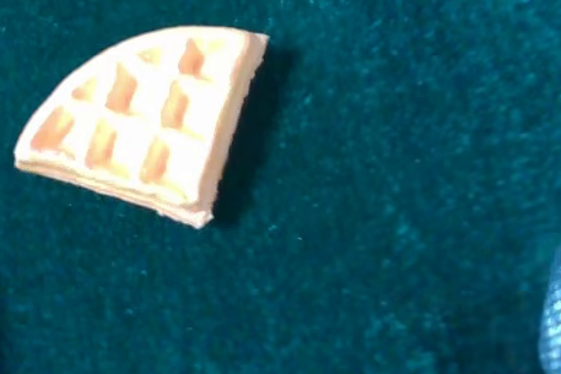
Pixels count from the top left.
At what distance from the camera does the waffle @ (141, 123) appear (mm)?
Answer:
299 millimetres
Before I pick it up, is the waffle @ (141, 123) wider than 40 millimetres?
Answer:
yes
